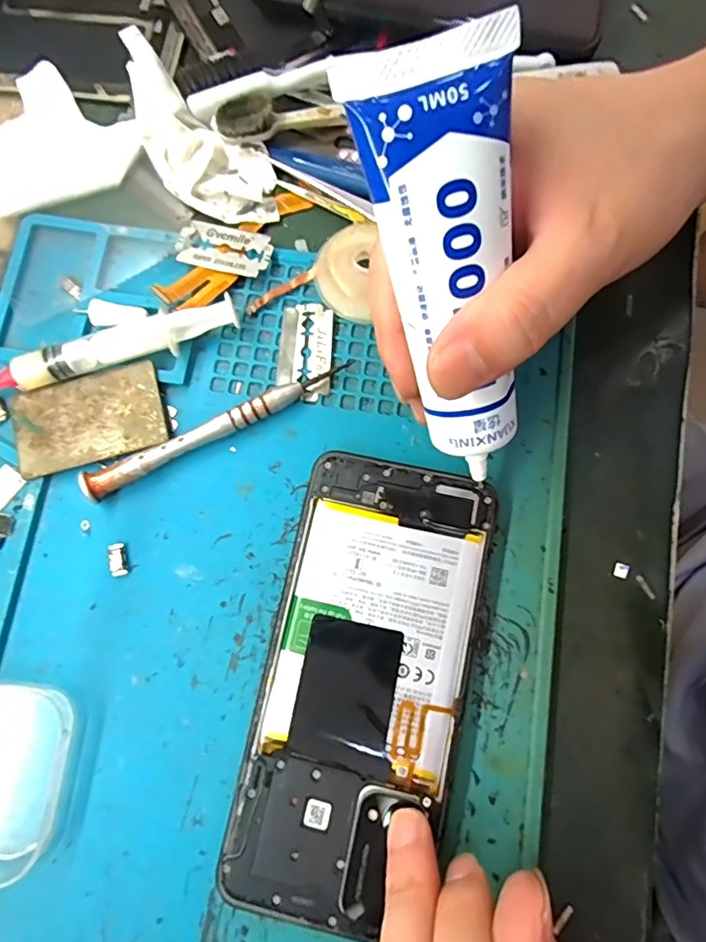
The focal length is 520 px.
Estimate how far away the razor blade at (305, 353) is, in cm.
22.1
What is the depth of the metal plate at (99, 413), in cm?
21.4
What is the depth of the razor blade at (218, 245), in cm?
22.9
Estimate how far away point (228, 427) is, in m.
0.20
